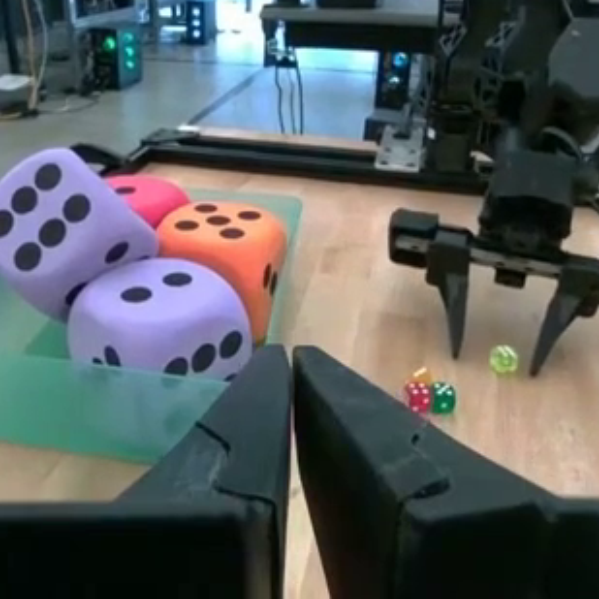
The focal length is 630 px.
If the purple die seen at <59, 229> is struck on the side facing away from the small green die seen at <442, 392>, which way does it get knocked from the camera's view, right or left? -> right
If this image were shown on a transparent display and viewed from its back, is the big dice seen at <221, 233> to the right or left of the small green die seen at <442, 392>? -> right
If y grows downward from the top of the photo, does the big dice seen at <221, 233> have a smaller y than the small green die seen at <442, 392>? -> yes
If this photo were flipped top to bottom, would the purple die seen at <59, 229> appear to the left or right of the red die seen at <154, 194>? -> left
